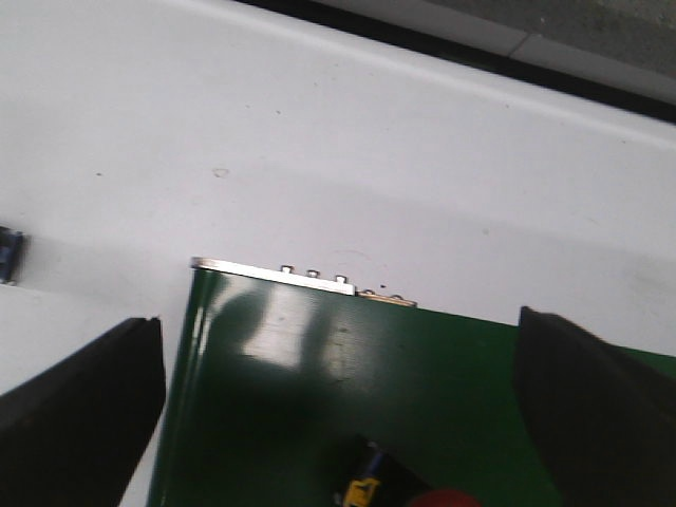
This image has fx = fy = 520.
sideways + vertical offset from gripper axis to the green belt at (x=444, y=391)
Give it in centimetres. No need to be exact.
Move the gripper 5 centimetres to the right and 9 centimetres down.
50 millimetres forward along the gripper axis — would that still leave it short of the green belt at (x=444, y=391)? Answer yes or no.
Yes
